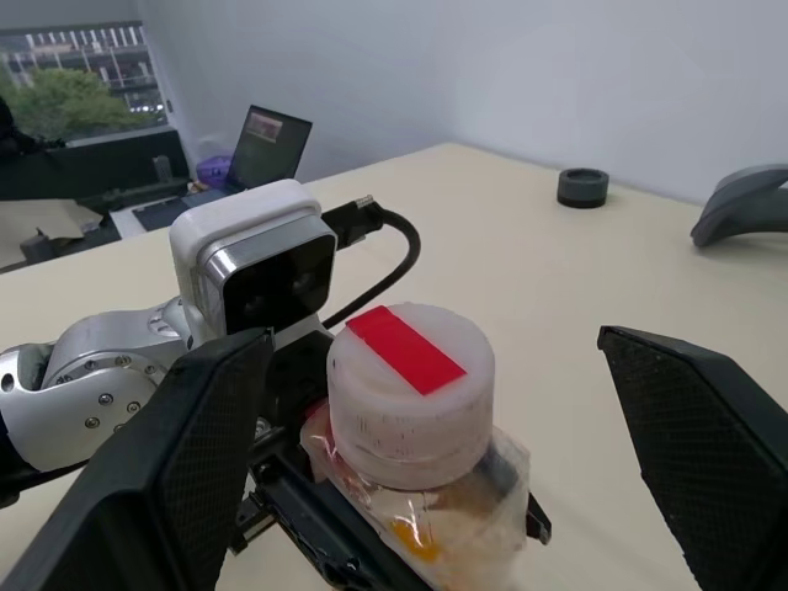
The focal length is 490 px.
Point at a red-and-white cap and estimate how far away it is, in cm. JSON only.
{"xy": [413, 369], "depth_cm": 10.4}
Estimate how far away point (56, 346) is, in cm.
20.7
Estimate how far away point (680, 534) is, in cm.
7.7
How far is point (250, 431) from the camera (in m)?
0.087
